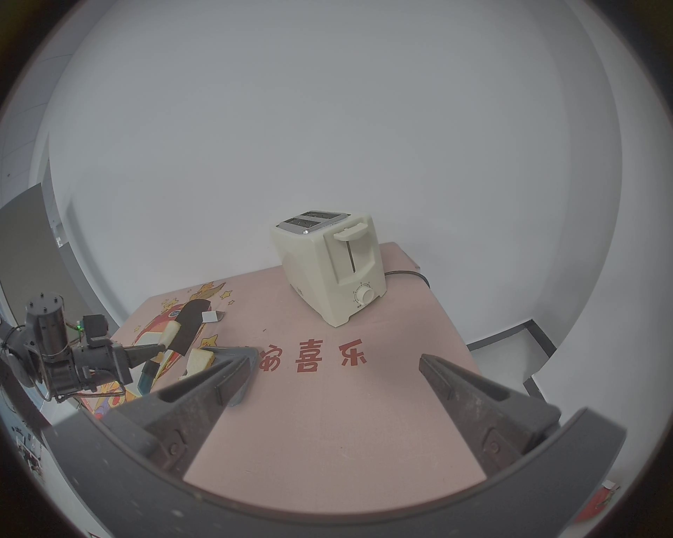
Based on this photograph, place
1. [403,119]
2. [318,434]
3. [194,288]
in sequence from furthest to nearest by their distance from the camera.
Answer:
[194,288] → [403,119] → [318,434]

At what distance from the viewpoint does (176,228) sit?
20.19 inches

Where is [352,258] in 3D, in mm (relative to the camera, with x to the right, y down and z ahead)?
(23, -15, 273)

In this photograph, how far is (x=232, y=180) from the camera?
44.9 cm

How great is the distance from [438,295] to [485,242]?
0.253 metres

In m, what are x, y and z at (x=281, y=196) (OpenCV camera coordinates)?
(-0.156, -0.201, 0.477)

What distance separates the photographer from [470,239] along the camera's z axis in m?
0.514

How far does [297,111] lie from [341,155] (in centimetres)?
16.4

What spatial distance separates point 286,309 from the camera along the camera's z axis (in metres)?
0.383

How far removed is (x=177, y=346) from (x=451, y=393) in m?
0.470

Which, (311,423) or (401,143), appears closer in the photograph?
(311,423)

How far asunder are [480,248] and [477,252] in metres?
0.015

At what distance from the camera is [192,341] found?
1.099ft

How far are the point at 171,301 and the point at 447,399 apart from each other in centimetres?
86.6

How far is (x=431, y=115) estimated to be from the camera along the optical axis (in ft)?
1.158

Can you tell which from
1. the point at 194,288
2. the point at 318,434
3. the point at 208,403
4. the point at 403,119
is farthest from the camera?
the point at 194,288

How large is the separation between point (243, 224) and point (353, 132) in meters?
0.406

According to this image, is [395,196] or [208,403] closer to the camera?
[208,403]

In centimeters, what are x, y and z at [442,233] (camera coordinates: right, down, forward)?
(32.6, -10.9, 51.1)

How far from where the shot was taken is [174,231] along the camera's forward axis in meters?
0.517

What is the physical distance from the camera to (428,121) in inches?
14.30

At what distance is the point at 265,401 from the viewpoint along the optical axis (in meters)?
0.212

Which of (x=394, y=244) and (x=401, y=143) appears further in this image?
(x=394, y=244)
